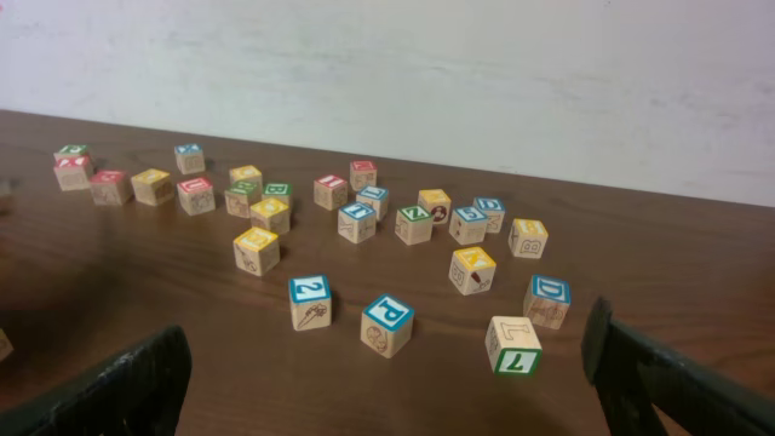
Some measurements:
(1) Suppose the frame were flipped horizontally; would the blue-faced cube at pixel (547,296) then be rightward of the block at pixel (389,315)?
Solution: no
(2) If the image is split into two equal columns numbered 0 and 1 from the left, which holds the blue-faced cube at pixel (547,296), column 0 or column 1?
Solution: column 1
